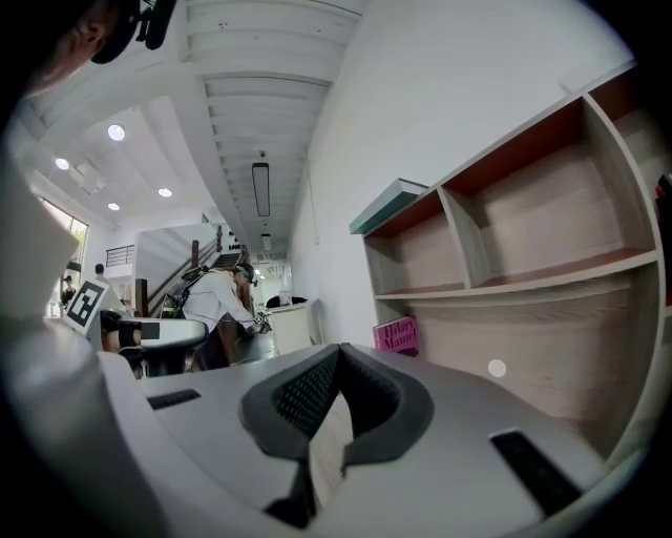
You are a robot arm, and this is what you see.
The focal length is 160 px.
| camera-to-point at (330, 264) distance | 1.3 meters. |
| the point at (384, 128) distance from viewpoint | 0.5 meters. |
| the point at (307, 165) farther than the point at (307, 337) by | 0.5 meters. |
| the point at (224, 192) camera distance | 2.0 meters. |
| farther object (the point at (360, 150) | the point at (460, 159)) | The point at (360, 150). |
